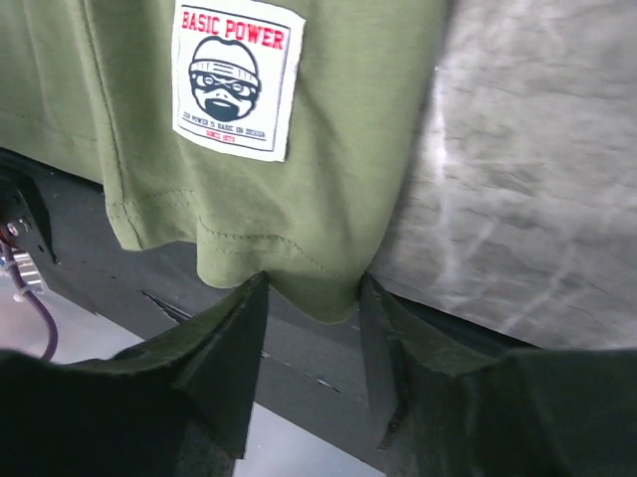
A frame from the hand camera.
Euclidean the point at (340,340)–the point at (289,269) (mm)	48
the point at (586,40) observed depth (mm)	82
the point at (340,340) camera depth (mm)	172
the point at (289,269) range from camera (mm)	144
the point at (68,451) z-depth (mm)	42
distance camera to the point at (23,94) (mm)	203
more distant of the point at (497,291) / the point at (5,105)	point at (5,105)
